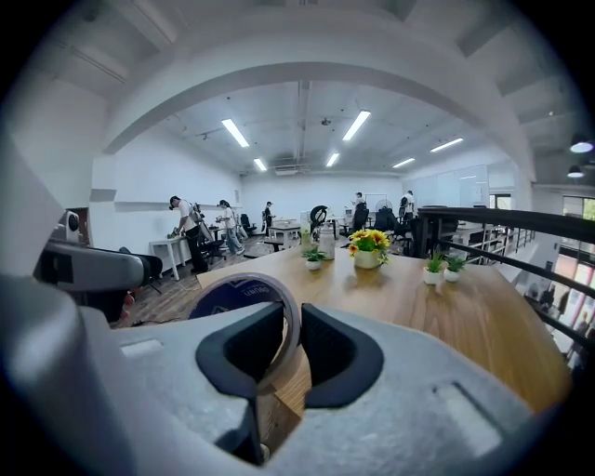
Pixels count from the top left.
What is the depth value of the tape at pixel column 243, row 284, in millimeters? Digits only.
122
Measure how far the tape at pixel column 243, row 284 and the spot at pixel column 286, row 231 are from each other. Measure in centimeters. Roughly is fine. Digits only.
229
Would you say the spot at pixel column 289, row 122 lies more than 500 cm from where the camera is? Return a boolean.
false
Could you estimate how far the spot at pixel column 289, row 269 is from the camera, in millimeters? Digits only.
640
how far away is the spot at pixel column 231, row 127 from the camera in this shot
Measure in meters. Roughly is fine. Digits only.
2.31
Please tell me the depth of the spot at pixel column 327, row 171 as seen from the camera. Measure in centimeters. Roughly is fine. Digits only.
566
